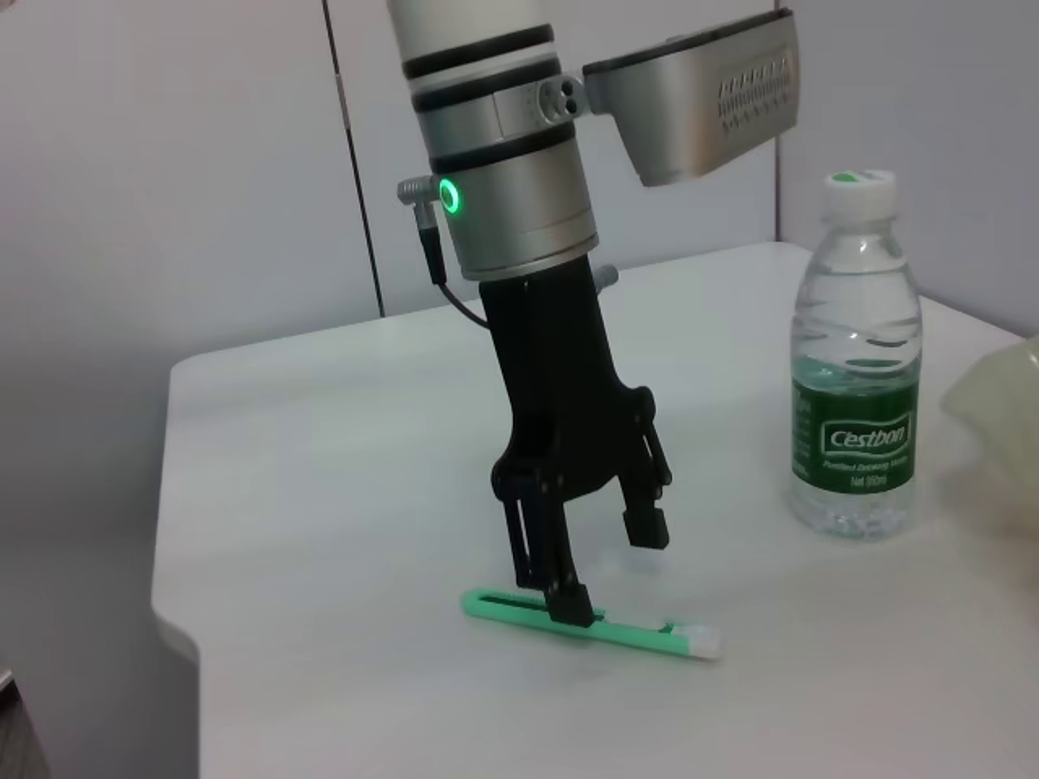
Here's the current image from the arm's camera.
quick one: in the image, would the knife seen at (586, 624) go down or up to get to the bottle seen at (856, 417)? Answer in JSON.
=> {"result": "up"}
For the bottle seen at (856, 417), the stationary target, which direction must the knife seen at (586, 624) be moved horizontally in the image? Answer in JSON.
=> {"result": "right"}
